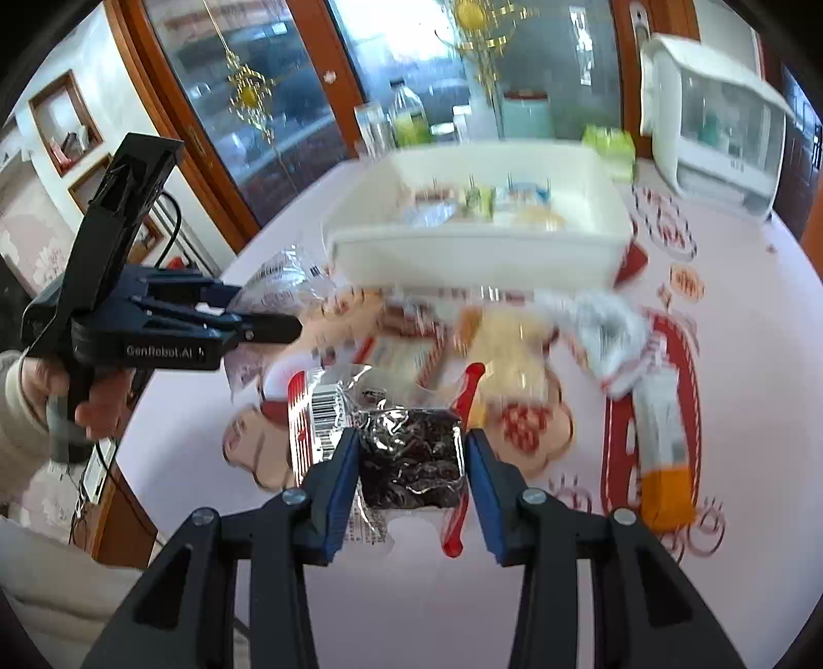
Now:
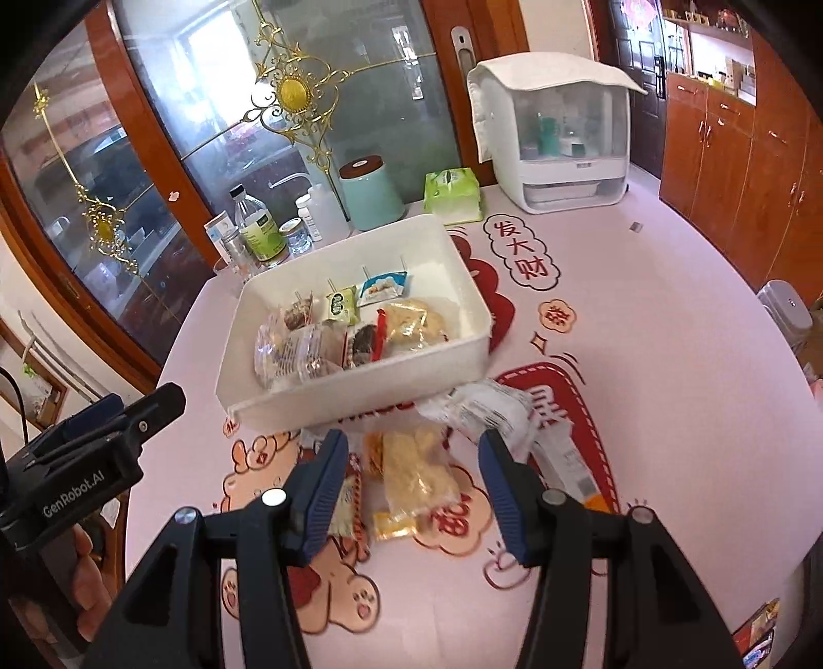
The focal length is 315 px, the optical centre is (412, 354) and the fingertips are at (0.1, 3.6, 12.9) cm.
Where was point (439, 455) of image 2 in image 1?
[538, 351]
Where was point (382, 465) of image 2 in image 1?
[471, 342]
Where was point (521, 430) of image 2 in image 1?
[636, 351]
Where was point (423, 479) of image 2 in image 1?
[516, 363]
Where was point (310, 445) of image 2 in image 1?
[399, 303]
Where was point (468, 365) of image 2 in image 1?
[593, 273]
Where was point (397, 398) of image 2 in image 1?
[509, 283]
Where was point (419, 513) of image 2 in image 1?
[493, 402]
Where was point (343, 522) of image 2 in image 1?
[404, 383]
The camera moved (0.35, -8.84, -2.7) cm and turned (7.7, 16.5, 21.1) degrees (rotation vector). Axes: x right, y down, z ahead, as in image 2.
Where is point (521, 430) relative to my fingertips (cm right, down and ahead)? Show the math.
Same point in image 1: (636, 351)
Lens distortion: too large to triangulate
Depth by eye ≈ 24.9 cm
Right of the camera ≈ 9.1 cm
Down from the camera ≈ 6.5 cm
Offset = (right, down, depth) − fingertips = (9.1, 6.5, 24.9) − (0.1, 3.6, 12.9) = (9.0, 2.9, 12.0) cm
If I closed now, would that point be between the fingertips? no
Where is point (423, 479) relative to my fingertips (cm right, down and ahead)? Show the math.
Same point in image 1: (516, 363)
Lens distortion: too large to triangulate
Depth by eye ≈ 26.2 cm
Right of the camera ≈ 0.9 cm
Down from the camera ≈ 11.0 cm
Offset = (right, down, depth) − fingertips = (0.9, 11.0, 26.2) − (0.1, 3.6, 12.9) = (0.8, 7.4, 13.3) cm
If I closed now, would that point be between the fingertips? no
